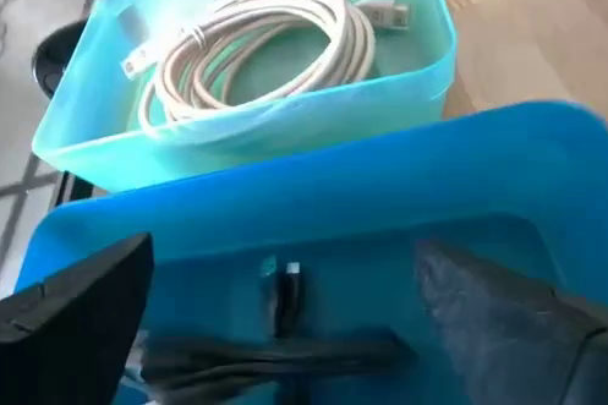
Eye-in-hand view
1. Advance the TCP 8.9 cm along its approach direction: would it remain short of the blue plastic bin seen at (510, 182)?
(a) No
(b) Yes
(a)
2. With respect to the gripper, is the blue plastic bin seen at (510, 182) located on the left or on the right?
(a) left
(b) right
(b)
